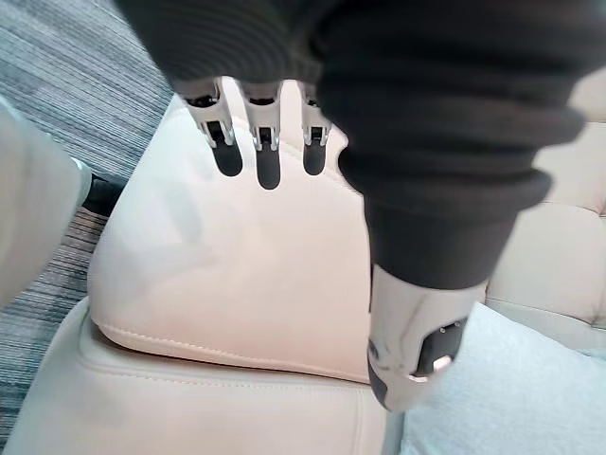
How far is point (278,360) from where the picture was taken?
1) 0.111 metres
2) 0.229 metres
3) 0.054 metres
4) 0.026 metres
2

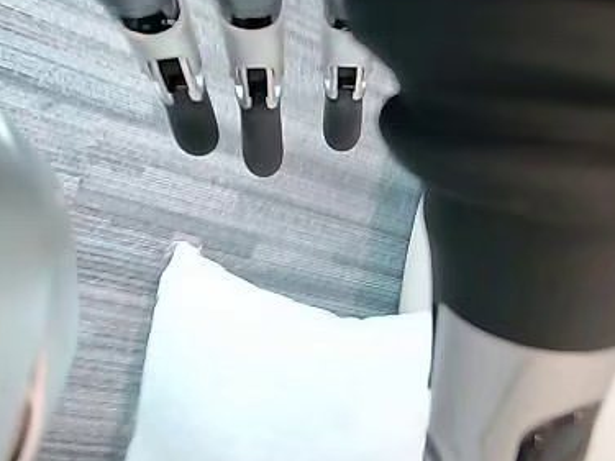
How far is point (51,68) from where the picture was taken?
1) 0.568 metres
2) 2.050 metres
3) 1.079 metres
1

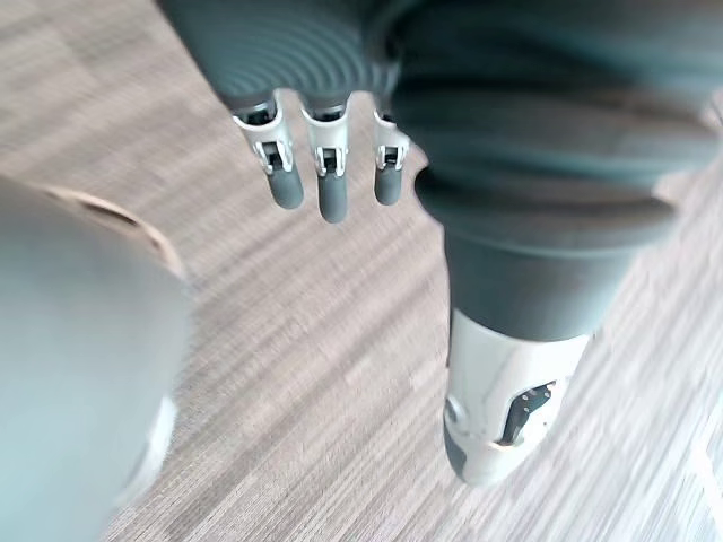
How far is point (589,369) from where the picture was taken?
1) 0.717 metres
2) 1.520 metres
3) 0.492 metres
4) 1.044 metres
4

